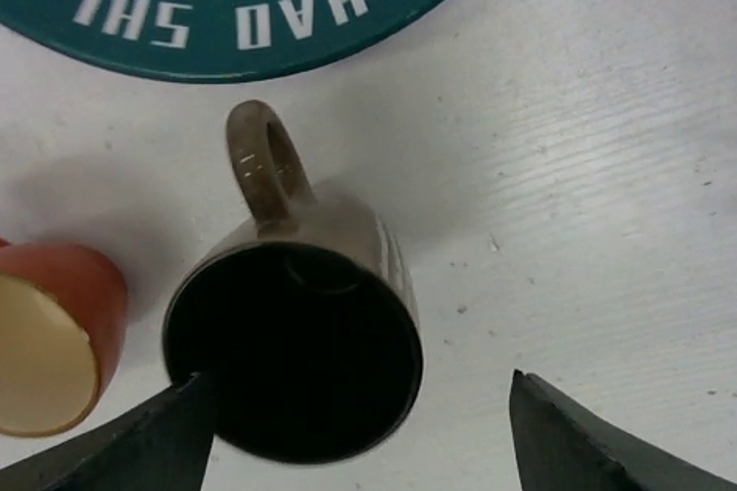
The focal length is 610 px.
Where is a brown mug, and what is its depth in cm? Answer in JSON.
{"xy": [296, 334], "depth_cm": 20.7}
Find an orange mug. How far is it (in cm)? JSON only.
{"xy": [17, 334], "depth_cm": 19.3}
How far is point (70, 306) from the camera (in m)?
0.189
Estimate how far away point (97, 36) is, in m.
0.151
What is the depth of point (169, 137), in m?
0.213
